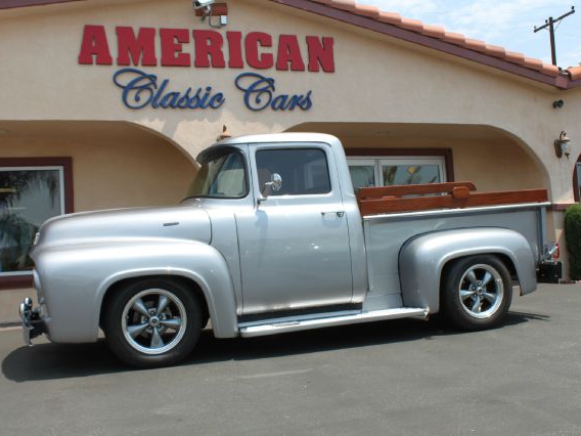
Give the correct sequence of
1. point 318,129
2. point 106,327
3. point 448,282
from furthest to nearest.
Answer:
point 318,129
point 448,282
point 106,327

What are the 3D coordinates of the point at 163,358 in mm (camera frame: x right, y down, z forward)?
(-1111, 1227, 5416)

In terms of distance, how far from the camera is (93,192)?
9.90 meters

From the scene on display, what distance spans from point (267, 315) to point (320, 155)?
1.70m

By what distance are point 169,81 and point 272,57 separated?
1.60 m

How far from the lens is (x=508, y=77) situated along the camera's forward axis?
10522 mm

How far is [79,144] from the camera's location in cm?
982

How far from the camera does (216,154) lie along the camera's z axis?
21.0 feet

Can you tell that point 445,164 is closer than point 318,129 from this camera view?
No

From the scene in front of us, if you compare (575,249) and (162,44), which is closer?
(162,44)

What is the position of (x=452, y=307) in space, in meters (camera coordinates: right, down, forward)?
(1.65, 0.91, 6.34)

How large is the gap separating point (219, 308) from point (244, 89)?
4367mm

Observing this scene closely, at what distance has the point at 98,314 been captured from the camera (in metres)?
5.18

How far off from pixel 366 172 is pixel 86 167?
5.10 metres

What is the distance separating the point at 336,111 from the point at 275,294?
4.46 metres

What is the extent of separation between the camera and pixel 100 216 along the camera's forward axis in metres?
5.59

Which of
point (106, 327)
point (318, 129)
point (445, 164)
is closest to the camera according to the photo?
point (106, 327)

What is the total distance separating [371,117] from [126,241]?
532 cm

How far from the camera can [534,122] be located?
10780 mm

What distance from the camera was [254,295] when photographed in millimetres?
5695

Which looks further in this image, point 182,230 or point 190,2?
point 190,2

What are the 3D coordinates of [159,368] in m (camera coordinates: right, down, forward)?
(-1.15, 1.32, 5.41)

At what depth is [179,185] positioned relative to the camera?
1031 centimetres
